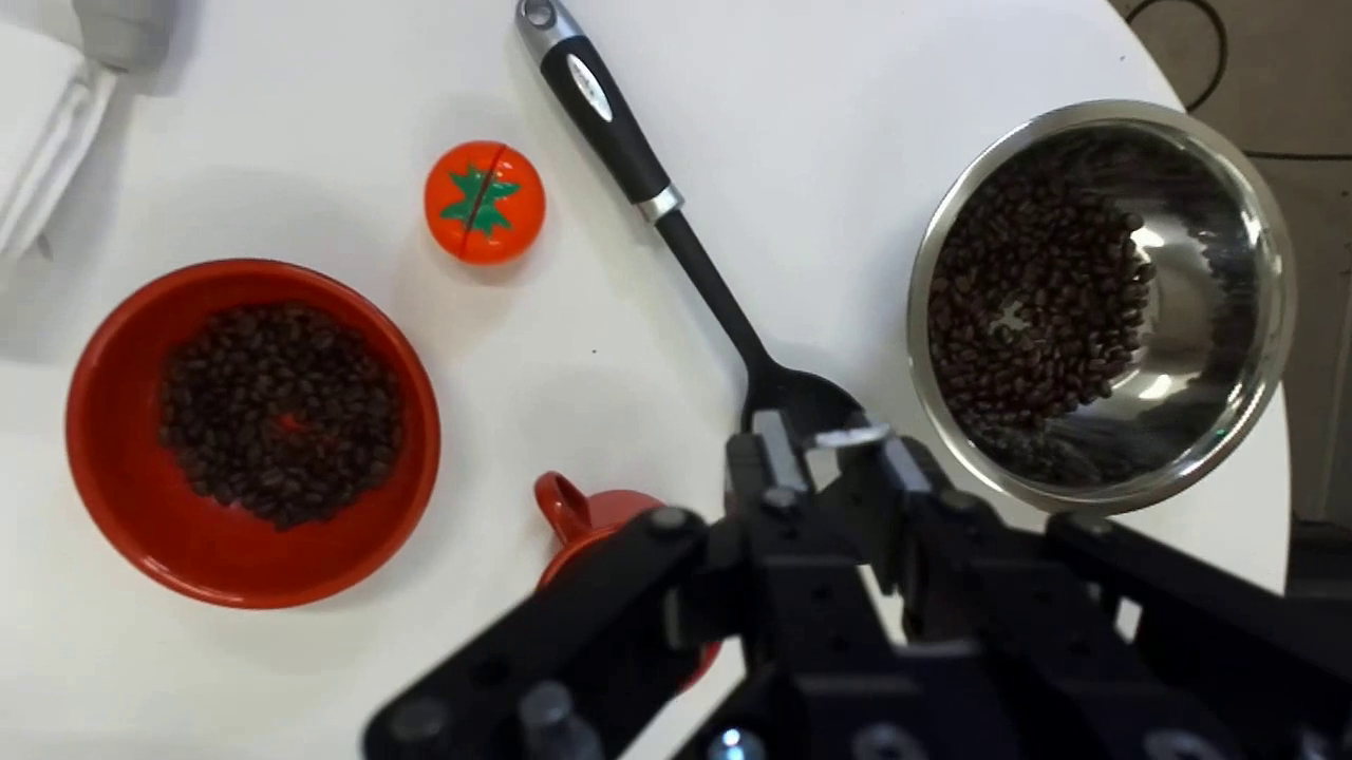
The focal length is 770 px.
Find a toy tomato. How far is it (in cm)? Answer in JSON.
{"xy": [486, 191], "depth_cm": 36.4}
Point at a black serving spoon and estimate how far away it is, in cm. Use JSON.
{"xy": [819, 407], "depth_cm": 41.3}
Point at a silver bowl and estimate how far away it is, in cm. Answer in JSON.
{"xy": [1133, 151], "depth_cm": 38.8}
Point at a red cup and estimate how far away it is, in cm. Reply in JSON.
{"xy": [607, 505], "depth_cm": 41.3}
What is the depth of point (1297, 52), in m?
1.25
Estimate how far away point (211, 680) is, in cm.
42.3
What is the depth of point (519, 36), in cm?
39.8
